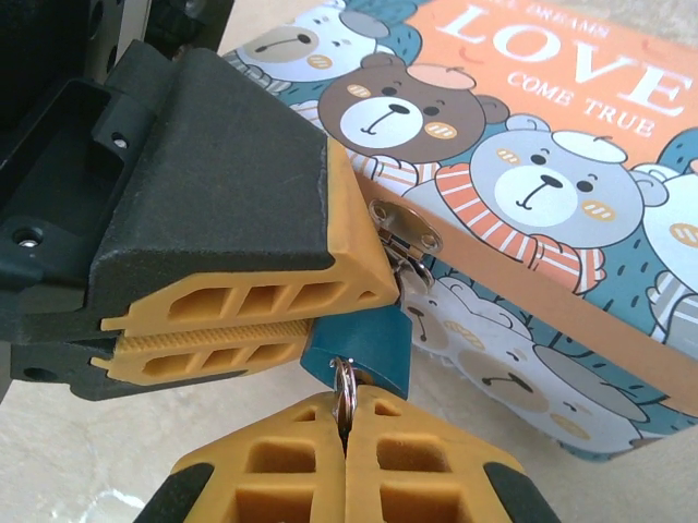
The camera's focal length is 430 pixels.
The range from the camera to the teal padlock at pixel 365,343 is 10 cm.
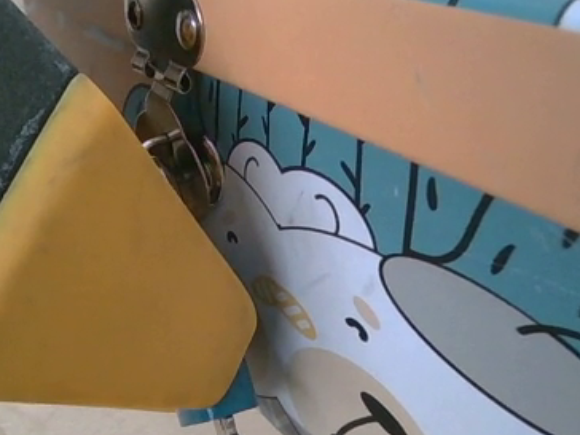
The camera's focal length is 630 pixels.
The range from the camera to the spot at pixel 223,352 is 9 cm.
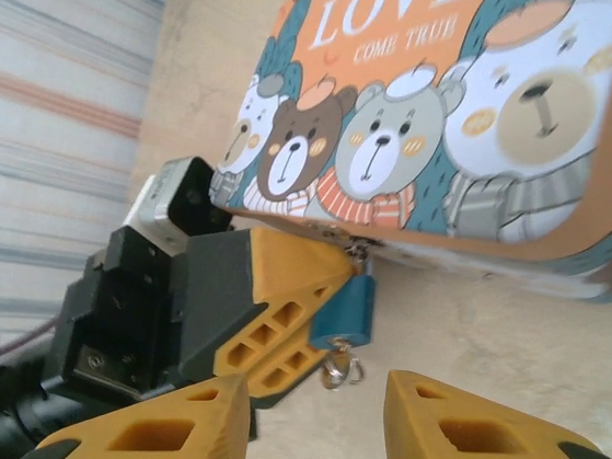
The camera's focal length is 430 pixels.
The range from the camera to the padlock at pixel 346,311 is 16 cm.
